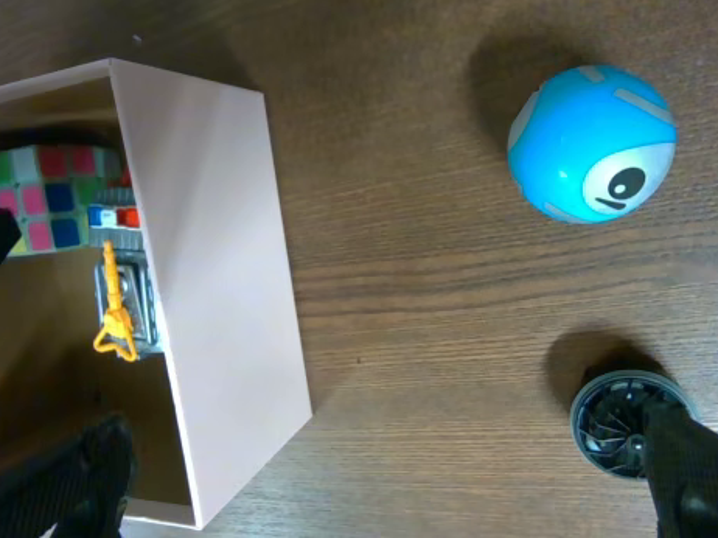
> What's the spacing between the jaw tips and the yellow toy?
a: 28.0 cm
b: 11.6 cm
c: 18.1 cm
c
> What's the spacing between the jaw tips and the pastel puzzle cube near (41, 181)?
a: 48.9 cm
b: 95.8 cm
c: 25.0 cm
d: 12.7 cm
c
